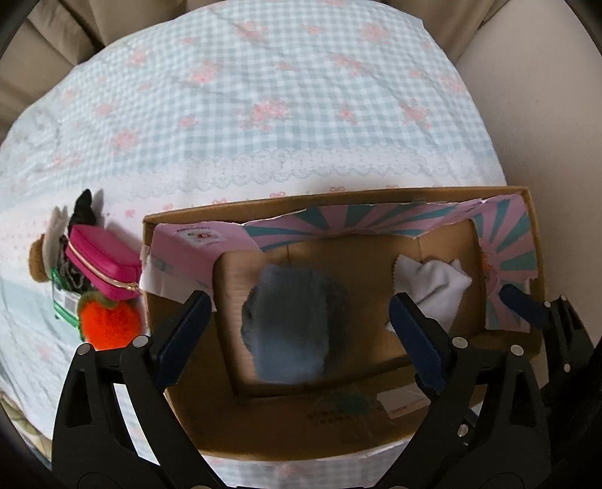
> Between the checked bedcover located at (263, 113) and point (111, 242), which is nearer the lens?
point (111, 242)
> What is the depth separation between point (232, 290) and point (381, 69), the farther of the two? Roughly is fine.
about 5 cm
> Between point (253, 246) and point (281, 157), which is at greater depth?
point (281, 157)
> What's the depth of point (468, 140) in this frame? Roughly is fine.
about 25 cm
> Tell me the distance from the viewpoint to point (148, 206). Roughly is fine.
about 22 cm
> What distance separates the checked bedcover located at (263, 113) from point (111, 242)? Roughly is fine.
about 22 cm
